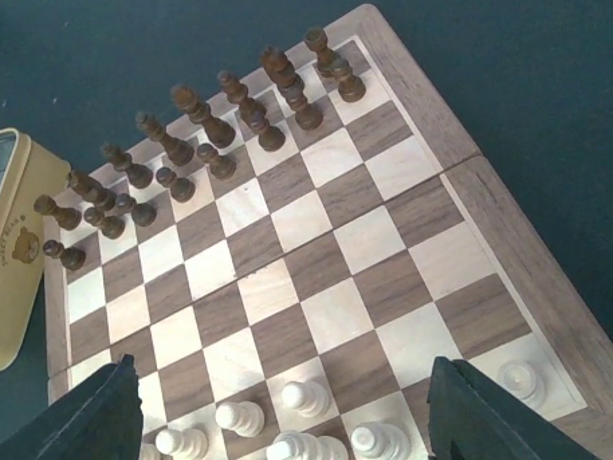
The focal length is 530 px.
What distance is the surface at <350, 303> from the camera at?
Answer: 10.4 inches
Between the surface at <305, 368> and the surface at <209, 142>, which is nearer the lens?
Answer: the surface at <305, 368>
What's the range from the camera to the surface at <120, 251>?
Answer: 13.5 inches
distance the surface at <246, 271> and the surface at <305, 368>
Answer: 2.6 inches
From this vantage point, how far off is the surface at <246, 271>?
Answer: 11.6 inches
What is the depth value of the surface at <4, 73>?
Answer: 22.1 inches
